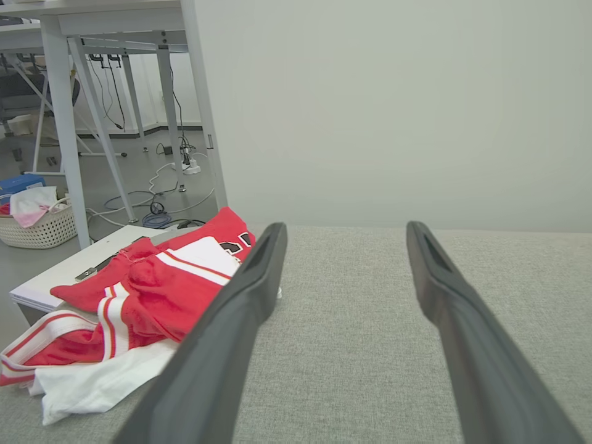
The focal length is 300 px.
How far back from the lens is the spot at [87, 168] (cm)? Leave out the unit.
218.7
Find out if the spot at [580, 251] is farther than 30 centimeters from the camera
yes
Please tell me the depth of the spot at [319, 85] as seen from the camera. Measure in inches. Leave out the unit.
23.8
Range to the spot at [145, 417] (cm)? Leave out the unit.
5.4
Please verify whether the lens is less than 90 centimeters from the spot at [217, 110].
yes
